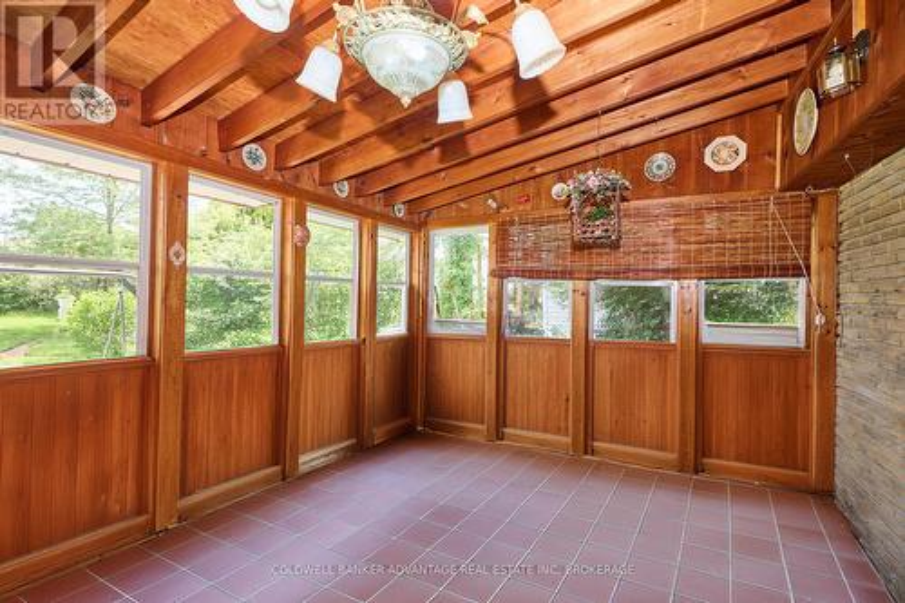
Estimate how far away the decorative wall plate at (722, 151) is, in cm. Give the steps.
Edge pixels: (703, 153), (748, 153)
True size ≈ 34.2 cm
Apparent size = 748 − 703 = 45 px
Focal length ≈ 460 px
Depth = focal length × true size ÷ apparent size = 460 × 34.2 ÷ 45 = 349.6 cm
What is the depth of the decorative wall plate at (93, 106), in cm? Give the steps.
Edge pixels: (70, 103), (116, 103)
True size ≈ 23.2 cm
Apparent size = 116 − 70 = 46 px
Depth = focal length × true size ÷ apparent size = 460 × 23.2 ÷ 46 = 232.0 cm
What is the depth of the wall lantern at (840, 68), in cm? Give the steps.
Edge pixels: (867, 29), (822, 98)
True size ≈ 35.3 cm
Apparent size = √((867 − 822)² + (98 − 29)²) = 82 px
Depth = focal length × true size ÷ apparent size = 460 × 35.3 ÷ 82 = 198.0 cm
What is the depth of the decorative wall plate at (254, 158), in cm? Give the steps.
Edge pixels: (254, 143), (254, 171)
True size ≈ 19.0 cm
Apparent size = 171 − 143 = 28 px
Depth = focal length × true size ÷ apparent size = 460 × 19.0 ÷ 28 = 312.1 cm
